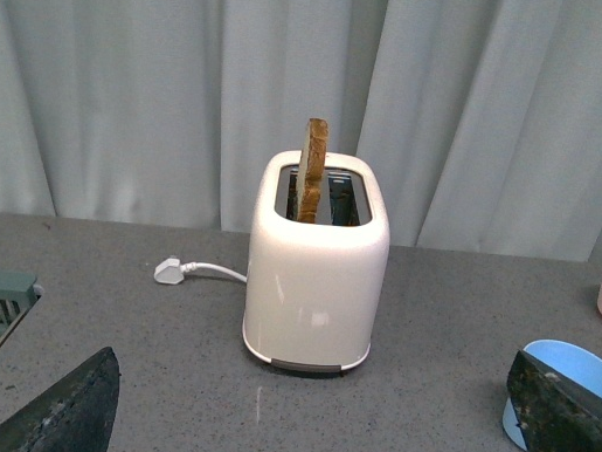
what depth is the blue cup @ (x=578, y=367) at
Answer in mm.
roughly 417 millimeters
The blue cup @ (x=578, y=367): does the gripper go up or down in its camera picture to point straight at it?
down
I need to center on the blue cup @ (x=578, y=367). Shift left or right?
right
